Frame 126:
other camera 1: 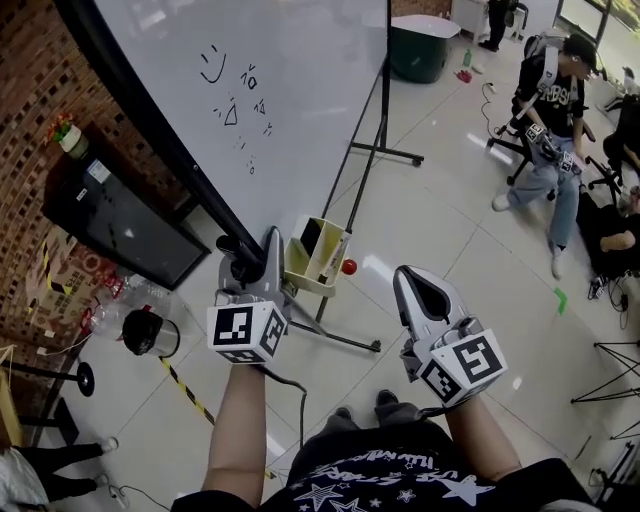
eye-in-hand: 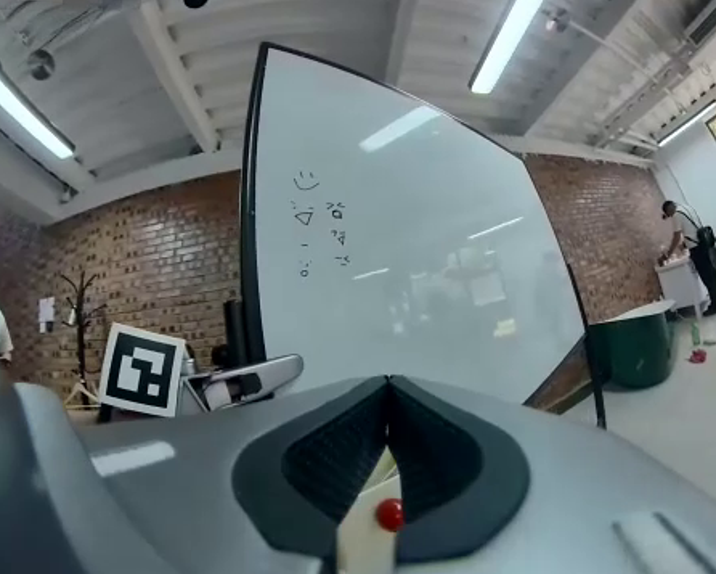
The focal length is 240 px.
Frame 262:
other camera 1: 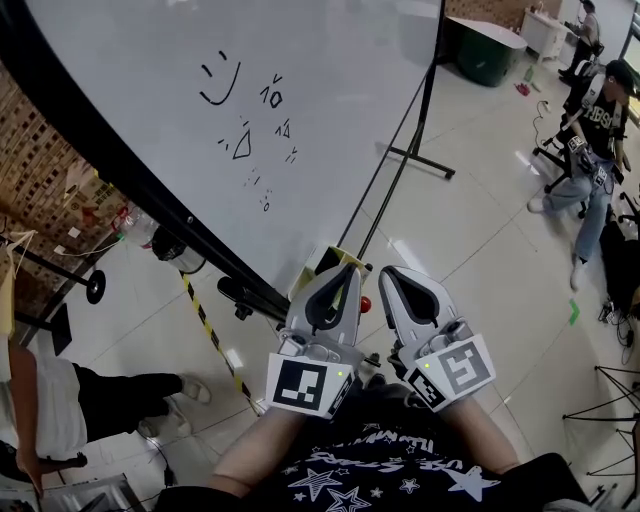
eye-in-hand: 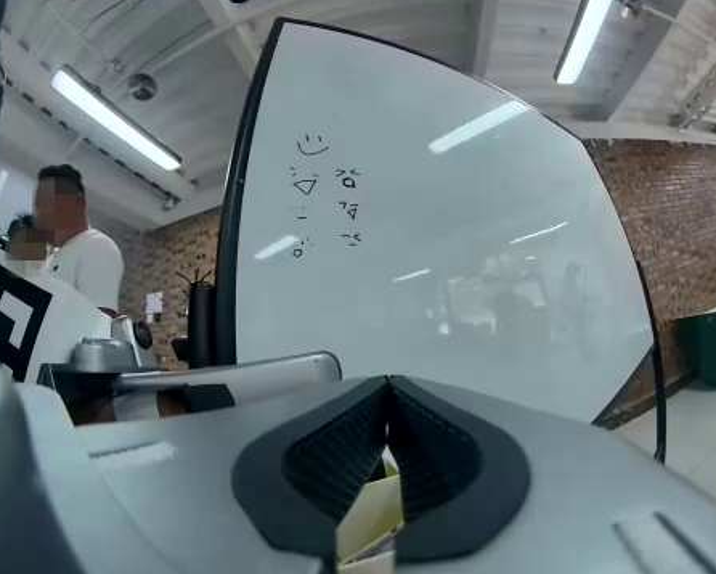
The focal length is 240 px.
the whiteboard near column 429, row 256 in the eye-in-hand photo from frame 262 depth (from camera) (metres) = 0.3
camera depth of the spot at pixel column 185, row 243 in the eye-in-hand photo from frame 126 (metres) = 1.5
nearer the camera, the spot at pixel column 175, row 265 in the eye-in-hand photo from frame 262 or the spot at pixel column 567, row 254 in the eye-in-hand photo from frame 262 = spot at pixel column 567, row 254 in the eye-in-hand photo from frame 262
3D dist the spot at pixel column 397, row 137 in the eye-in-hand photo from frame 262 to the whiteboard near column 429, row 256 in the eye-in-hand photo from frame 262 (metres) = 0.2
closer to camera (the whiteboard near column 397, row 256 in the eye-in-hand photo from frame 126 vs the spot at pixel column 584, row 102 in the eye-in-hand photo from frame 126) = whiteboard near column 397, row 256 in the eye-in-hand photo from frame 126
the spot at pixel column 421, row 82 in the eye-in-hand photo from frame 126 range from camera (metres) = 1.4
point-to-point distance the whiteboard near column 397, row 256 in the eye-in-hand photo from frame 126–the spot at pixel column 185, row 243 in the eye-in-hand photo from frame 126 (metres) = 1.6
